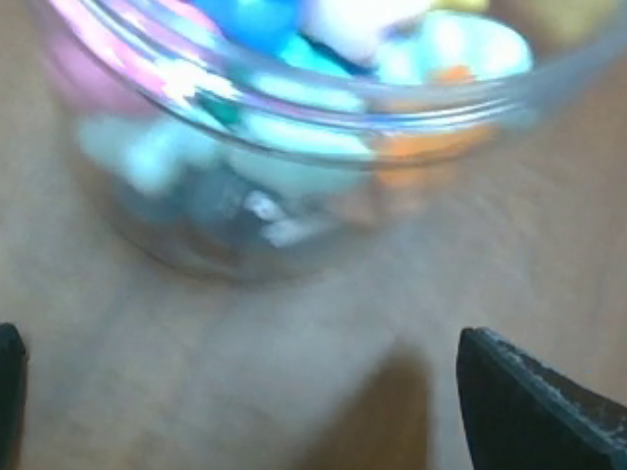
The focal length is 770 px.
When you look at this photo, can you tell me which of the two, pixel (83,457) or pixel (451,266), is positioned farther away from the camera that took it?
pixel (451,266)
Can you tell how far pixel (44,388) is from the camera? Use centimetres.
15.3 centimeters
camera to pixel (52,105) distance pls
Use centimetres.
16.6 centimeters
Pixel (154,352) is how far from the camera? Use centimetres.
15.9 centimeters
